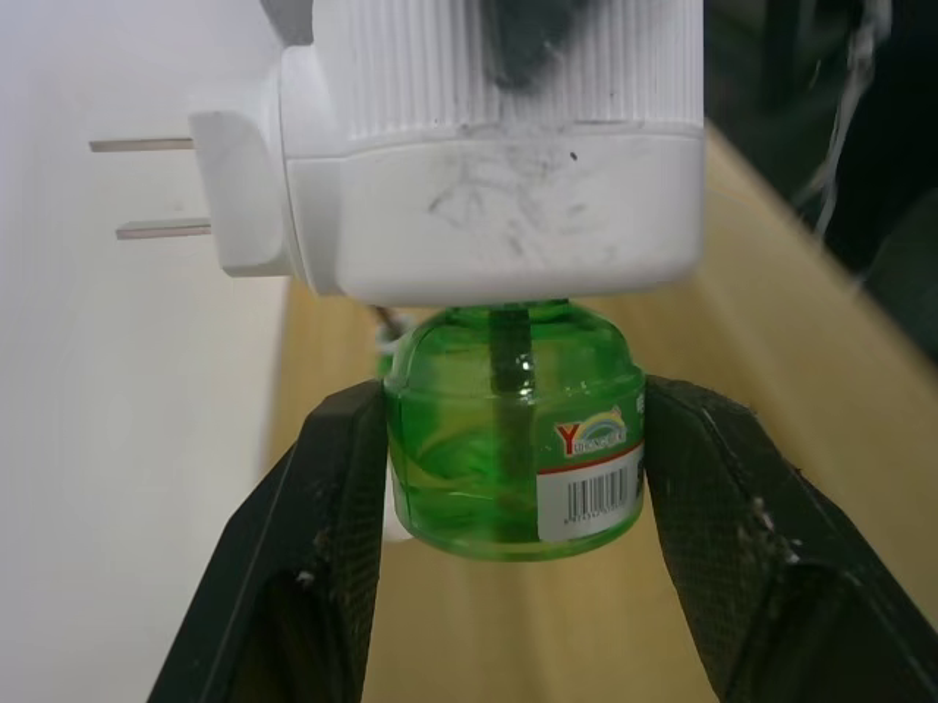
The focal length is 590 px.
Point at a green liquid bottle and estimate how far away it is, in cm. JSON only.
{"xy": [515, 441], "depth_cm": 8.5}
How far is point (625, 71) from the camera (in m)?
0.07
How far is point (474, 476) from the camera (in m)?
0.09
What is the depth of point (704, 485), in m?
0.08
